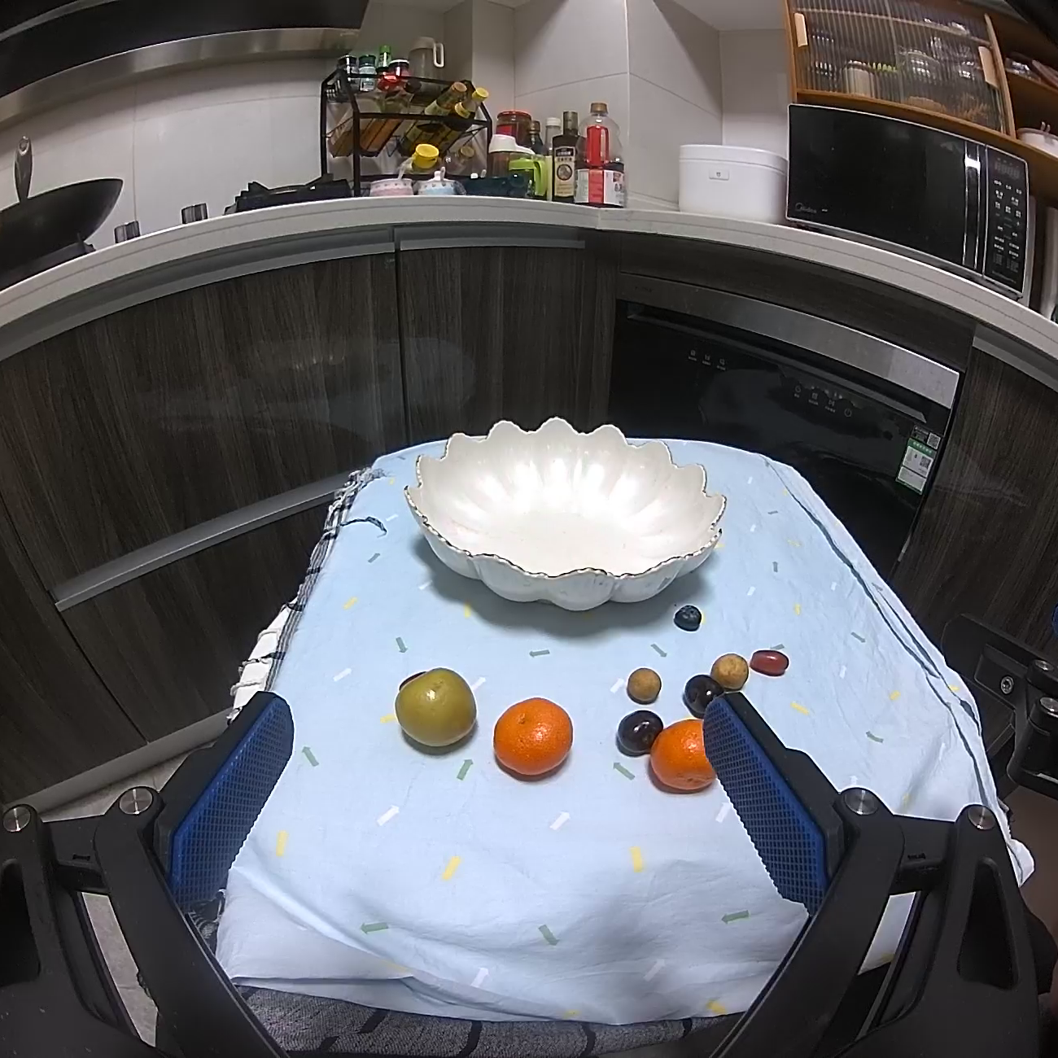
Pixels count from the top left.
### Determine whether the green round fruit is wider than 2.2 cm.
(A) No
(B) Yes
(B) Yes

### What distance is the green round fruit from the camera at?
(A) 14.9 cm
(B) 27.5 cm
(B) 27.5 cm

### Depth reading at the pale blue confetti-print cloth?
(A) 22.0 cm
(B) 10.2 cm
(A) 22.0 cm

